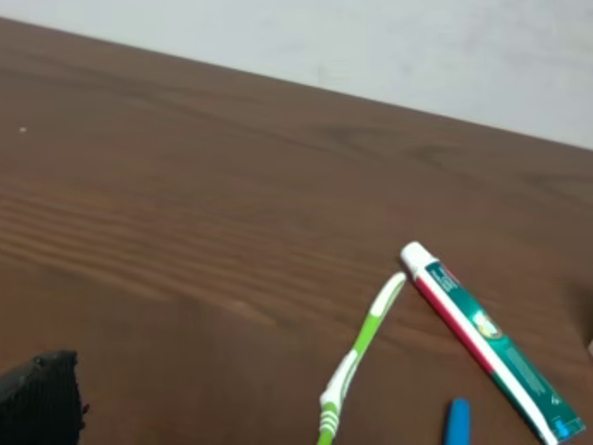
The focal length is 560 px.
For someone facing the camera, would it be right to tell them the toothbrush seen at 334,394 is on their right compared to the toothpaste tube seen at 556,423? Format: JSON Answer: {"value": "yes"}
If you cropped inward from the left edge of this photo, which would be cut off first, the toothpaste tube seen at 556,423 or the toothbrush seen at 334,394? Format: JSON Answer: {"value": "the toothbrush"}
